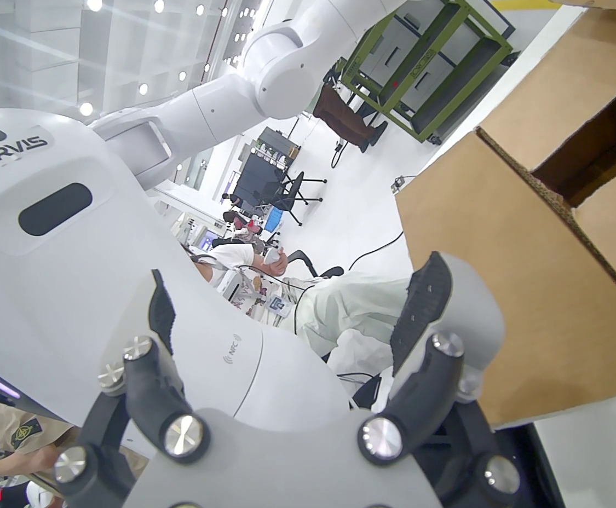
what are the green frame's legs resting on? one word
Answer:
Floor
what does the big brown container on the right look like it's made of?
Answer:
It looks like it's made of cardboard.
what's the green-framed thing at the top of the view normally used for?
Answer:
It's normally used for storing or moving tools and parts.
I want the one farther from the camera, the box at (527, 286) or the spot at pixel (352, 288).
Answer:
the spot at pixel (352, 288)
